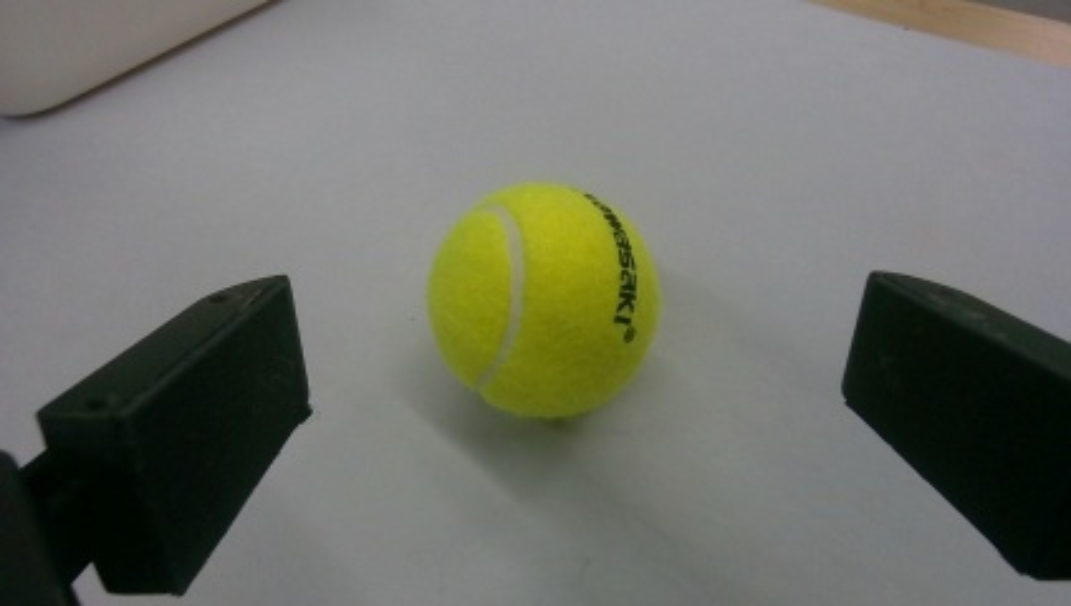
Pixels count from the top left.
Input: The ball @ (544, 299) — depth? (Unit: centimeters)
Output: about 13.0 centimeters
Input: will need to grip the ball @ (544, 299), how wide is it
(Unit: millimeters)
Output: about 61 millimeters
